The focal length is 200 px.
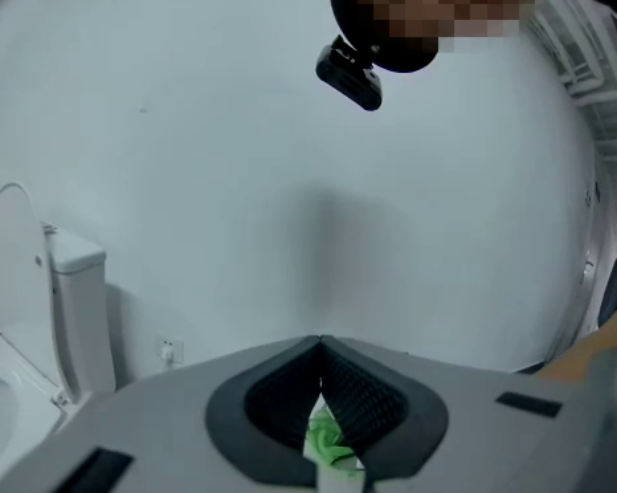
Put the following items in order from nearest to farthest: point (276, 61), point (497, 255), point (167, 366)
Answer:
point (276, 61), point (167, 366), point (497, 255)

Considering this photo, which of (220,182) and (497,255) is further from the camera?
(497,255)

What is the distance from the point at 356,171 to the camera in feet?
1.48

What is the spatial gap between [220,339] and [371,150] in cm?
62.1

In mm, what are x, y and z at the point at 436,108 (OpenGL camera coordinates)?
(373, 406, -448)

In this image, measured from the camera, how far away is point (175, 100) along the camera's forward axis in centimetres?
37.0

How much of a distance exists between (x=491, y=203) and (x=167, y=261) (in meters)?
0.99

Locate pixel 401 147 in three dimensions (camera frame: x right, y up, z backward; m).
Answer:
(0.241, 0.256, -0.454)

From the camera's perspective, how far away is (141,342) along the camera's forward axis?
454mm

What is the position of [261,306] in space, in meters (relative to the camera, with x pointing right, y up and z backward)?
(-0.116, -0.149, -0.478)

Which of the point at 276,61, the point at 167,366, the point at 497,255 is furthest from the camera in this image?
the point at 497,255

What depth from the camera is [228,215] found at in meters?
0.43

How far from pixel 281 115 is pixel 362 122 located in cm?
19.7

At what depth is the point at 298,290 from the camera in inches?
18.97

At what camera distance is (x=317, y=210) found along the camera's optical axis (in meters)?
0.46

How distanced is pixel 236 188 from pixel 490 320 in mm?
1005

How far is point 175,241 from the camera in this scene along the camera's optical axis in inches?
16.86

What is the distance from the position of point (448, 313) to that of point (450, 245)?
9.01 inches

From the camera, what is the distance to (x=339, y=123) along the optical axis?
0.43 metres

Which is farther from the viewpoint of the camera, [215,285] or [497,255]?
[497,255]

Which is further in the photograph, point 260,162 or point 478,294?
point 478,294

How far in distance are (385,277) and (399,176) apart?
0.27 m

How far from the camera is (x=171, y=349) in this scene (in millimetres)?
468
